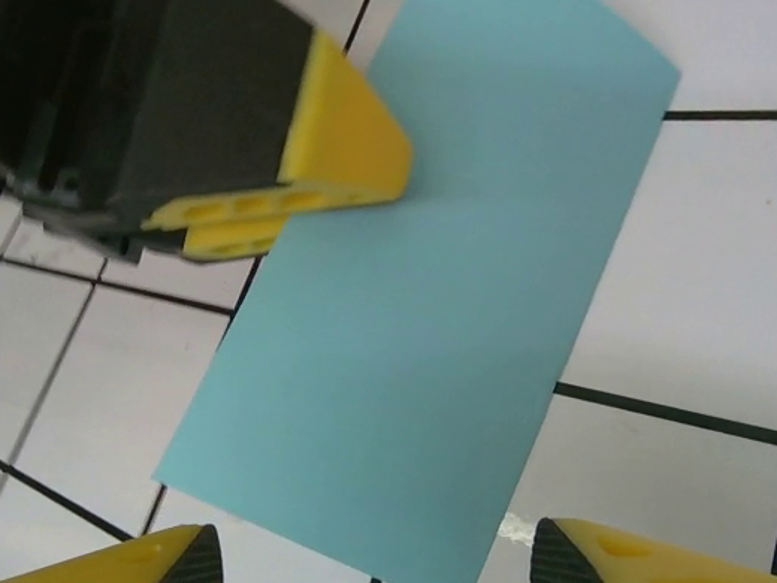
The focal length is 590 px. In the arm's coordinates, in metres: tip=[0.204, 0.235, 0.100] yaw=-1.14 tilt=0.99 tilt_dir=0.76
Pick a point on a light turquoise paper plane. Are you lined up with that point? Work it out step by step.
Light turquoise paper plane: pixel (366, 414)
Going straight down, the gripper lands at: (518, 580)
Error right in the image ~ -0.022 m
Error up in the image ~ 0.038 m
Image right, in the arm's axes = (cos(yaw), sin(yaw)) = (cos(-1.14), sin(-1.14)) = (0.418, -0.909)
Image up, in the arm's axes = (-sin(yaw), cos(yaw)) = (0.909, 0.418)
Move = error right * image right + error up * image up = -0.022 * (0.418, -0.909) + 0.038 * (0.909, 0.418) = (0.025, 0.036) m
New position = tip + move = (0.204, 0.235) + (0.025, 0.036) = (0.229, 0.271) m
Length of the move = sqrt(0.025**2 + 0.036**2) = 0.044 m
Lined up (within 0.02 m)? 0.044 >= 0.02, so no
